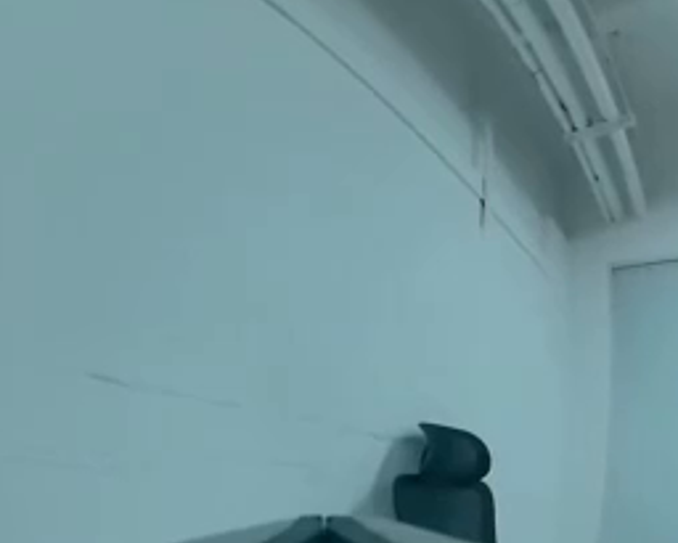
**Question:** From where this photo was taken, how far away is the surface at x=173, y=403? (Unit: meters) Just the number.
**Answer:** 0.691

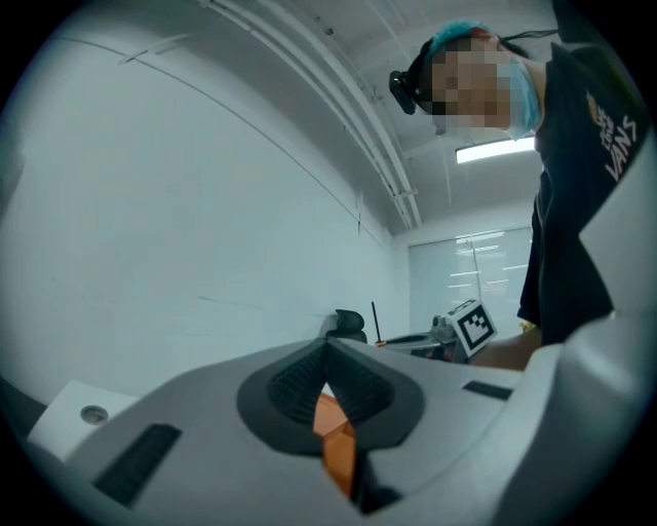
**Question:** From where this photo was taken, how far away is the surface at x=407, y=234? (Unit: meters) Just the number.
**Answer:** 2.652

